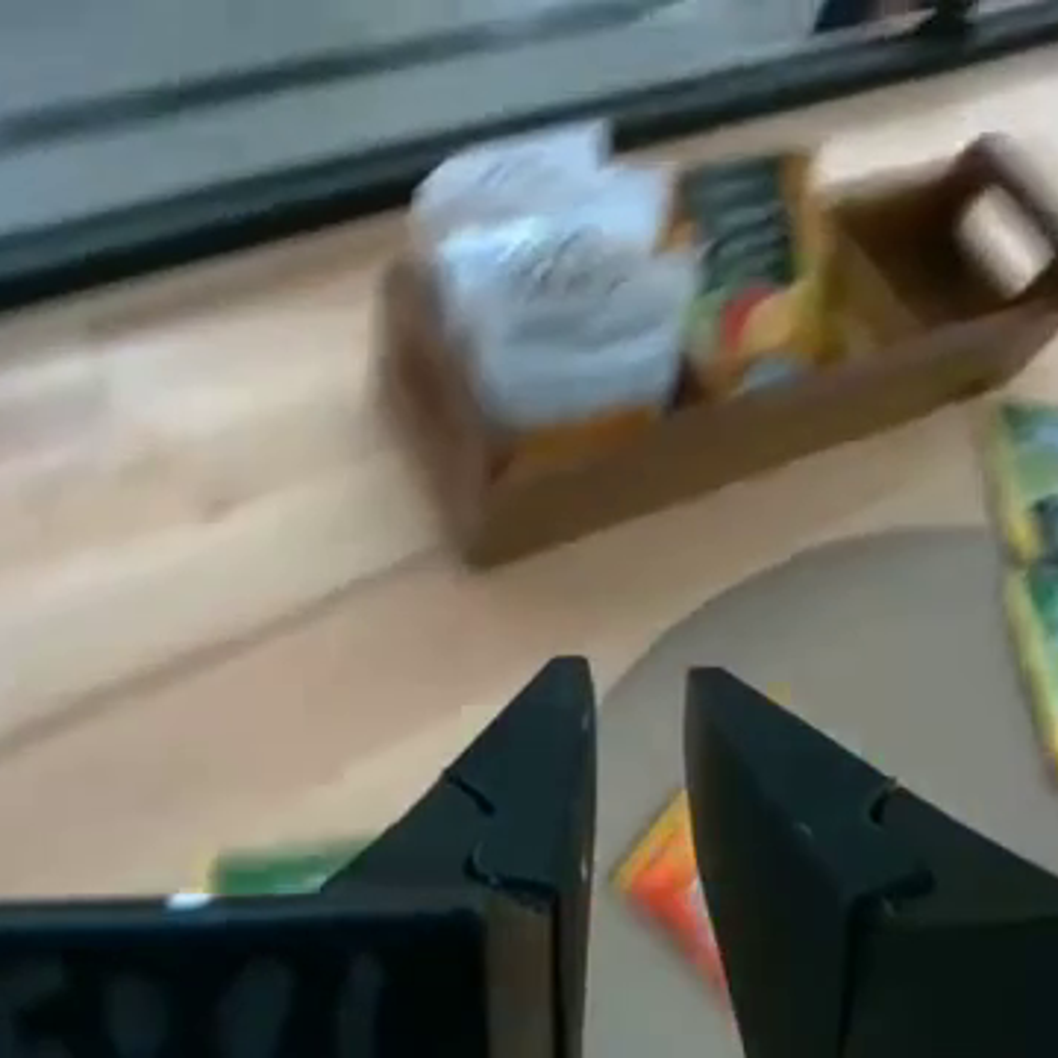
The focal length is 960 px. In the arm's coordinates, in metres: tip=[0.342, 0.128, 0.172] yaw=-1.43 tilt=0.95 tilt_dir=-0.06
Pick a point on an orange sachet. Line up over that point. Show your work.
Orange sachet: pixel (659, 883)
Where the gripper would land: (436, 946)
Error right in the picture ≈ 0.058 m
Error up in the picture ≈ 0.017 m
Picture right, in the arm's axes = (cos(yaw), sin(yaw)) = (cos(-1.43), sin(-1.43)) = (0.140, -0.990)
Picture up, in the arm's axes = (-sin(yaw), cos(yaw)) = (0.990, 0.140)
Move = error right · picture right + error up · picture up = 0.058 · (0.140, -0.990) + 0.017 · (0.990, 0.140) = (0.025, -0.055) m
New position = tip + move = (0.342, 0.128) + (0.025, -0.055) = (0.367, 0.073) m
Length of the move = √(0.025² + (-0.055)²) = 0.060 m
Lined up to begin with (within 0.02 m)? 0.060 ≥ 0.02, so no
